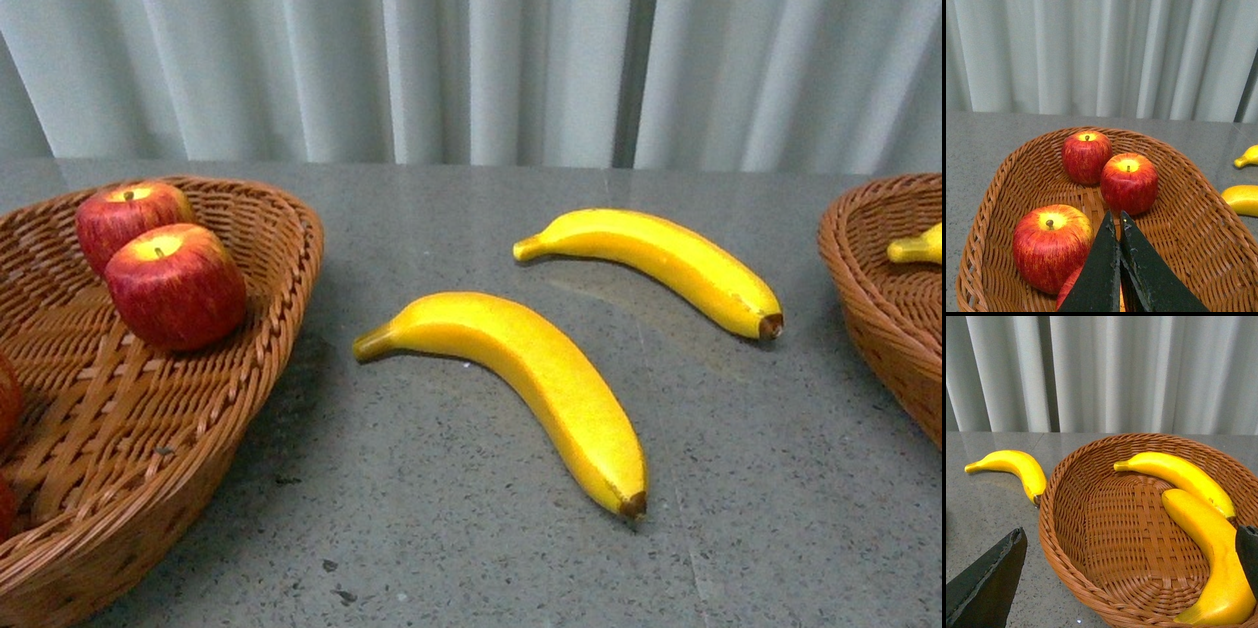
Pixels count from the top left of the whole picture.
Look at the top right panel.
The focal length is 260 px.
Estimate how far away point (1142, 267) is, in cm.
6.8
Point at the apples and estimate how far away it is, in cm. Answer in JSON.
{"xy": [1050, 244], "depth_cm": 19.9}
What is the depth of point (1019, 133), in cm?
55.2
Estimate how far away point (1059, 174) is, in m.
0.395
